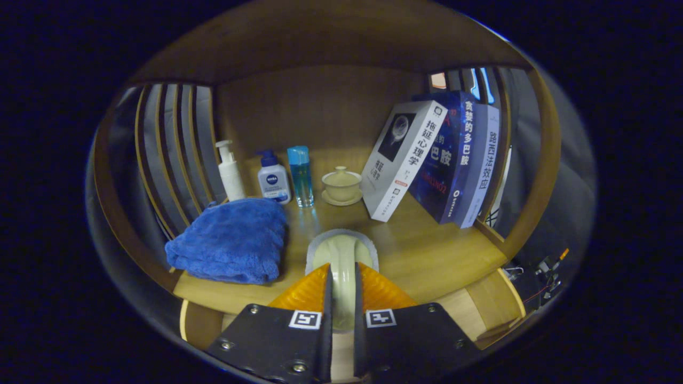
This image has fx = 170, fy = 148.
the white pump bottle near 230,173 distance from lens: 299 millimeters
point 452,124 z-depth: 210 millimeters
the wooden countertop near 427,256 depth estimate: 223 millimeters
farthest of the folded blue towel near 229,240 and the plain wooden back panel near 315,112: the plain wooden back panel
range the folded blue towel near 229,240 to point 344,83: 409 millimeters
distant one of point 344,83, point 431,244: point 344,83
